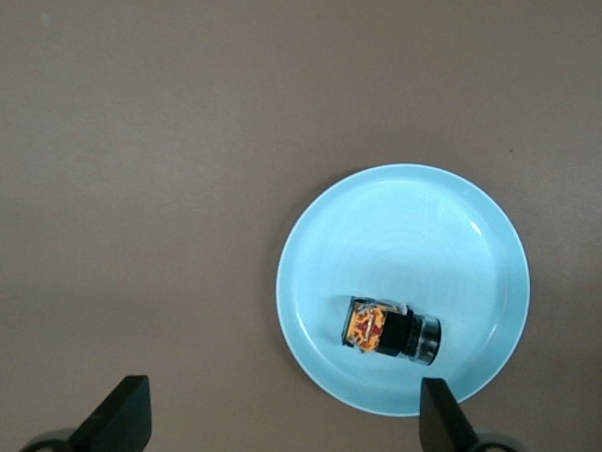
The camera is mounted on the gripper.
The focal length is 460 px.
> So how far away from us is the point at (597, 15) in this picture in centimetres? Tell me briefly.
About 34.3cm from the camera.
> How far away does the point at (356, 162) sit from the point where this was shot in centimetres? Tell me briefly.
Roughly 34.8cm from the viewpoint.
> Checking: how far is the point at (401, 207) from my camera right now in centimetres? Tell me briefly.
Estimated at 34.3cm.
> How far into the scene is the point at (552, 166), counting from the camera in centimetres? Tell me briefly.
34.6cm or so.
